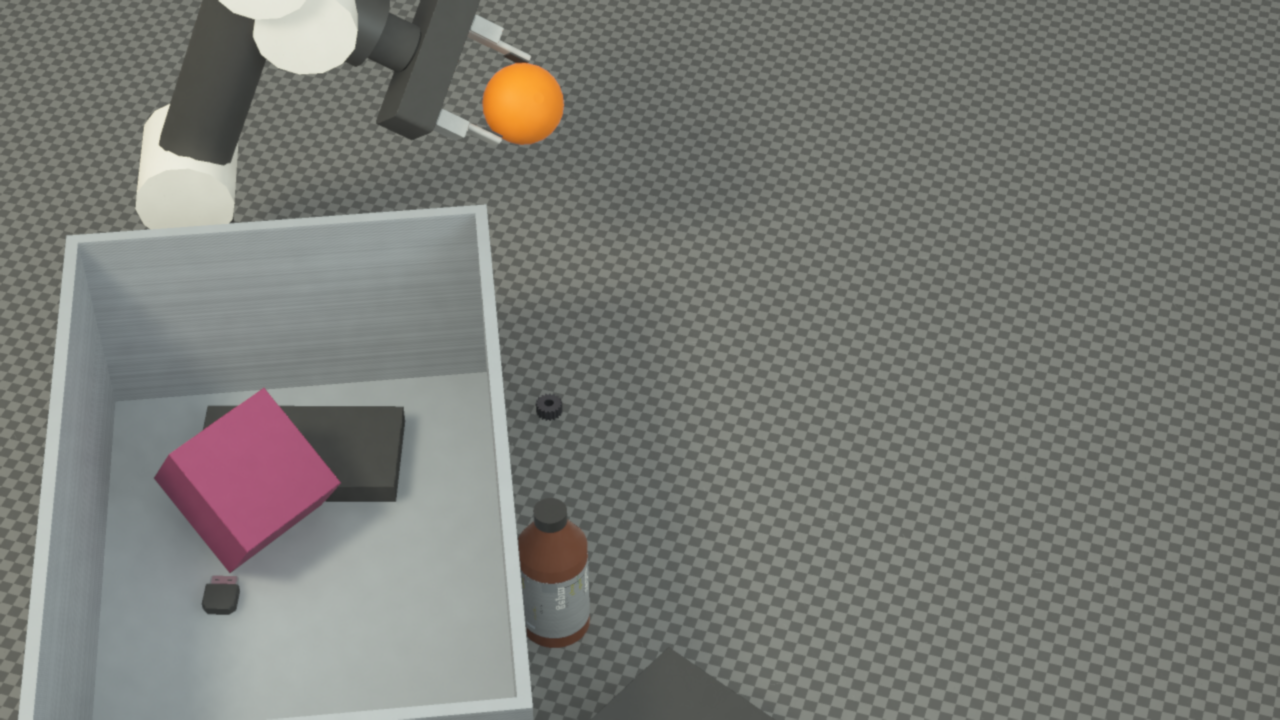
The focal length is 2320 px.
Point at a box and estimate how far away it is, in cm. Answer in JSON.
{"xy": [246, 479], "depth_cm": 215.8}
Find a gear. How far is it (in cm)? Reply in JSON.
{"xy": [549, 407], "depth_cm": 233.7}
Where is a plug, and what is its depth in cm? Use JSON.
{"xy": [221, 595], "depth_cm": 216.4}
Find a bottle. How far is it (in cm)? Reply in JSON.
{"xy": [554, 577], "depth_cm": 206.7}
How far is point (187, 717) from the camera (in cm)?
208.1
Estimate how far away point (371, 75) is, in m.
2.74
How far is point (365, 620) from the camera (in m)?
2.16
